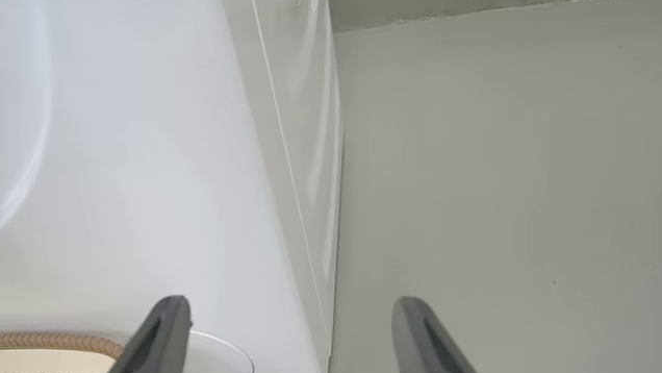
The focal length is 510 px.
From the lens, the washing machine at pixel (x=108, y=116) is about 10.1 in away.
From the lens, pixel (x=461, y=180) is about 27.2 in away.
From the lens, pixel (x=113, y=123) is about 10.2 in away.
